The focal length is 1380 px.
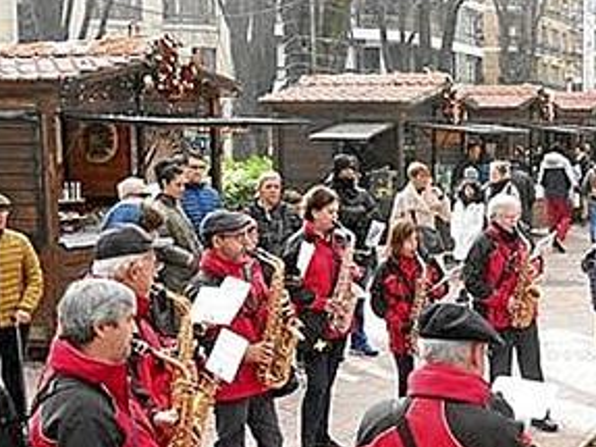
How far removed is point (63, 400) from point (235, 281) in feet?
10.8

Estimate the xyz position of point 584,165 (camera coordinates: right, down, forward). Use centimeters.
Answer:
(687, -142, 3270)

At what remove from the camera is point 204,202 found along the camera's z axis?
521 inches

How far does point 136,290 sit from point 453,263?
30.1 feet

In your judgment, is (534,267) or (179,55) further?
(179,55)

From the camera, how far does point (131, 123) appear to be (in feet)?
45.6

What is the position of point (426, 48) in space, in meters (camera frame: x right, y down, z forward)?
(4.99, -6.73, 53.49)

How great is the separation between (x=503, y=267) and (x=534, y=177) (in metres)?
20.2

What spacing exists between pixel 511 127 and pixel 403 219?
61.4 ft

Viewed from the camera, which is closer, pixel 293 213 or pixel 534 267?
pixel 534 267

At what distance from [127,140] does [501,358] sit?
6.71 meters

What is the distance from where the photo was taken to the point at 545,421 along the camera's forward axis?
1052 centimetres

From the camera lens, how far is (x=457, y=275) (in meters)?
10.6

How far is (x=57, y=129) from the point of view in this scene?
43.0 ft

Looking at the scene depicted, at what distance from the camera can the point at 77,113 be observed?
13.4m

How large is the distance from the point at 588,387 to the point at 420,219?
3025 mm

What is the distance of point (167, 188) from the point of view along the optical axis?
36.0 ft

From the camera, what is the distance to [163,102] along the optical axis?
1528cm

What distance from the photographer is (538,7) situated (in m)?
59.6

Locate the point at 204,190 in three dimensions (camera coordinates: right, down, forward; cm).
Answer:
(-86, -31, 1332)
